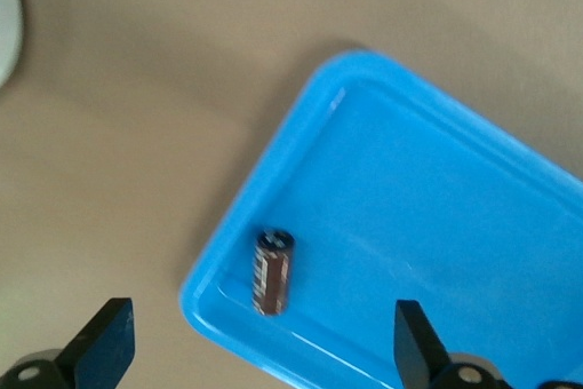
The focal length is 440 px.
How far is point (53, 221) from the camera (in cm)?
37.6
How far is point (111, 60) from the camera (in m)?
0.316
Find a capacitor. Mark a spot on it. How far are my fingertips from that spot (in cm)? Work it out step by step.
Where the fingertips would meet: pixel (263, 323), depth ≈ 16.4 cm
Capacitor: pixel (272, 271), depth ≈ 33.0 cm
Forward = object depth - fingertip depth = 33.0 - 16.4 = 16.6 cm
Right of the fingertips ≈ -0.4 cm
Down from the fingertips ≈ 2.4 cm
Distance = √(forward² + right² + down²) = √(16.6² + (-0.4)² + 2.4²) = 16.8 cm
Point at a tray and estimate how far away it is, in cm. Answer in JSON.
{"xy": [471, 208], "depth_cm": 31.5}
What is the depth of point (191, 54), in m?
0.306
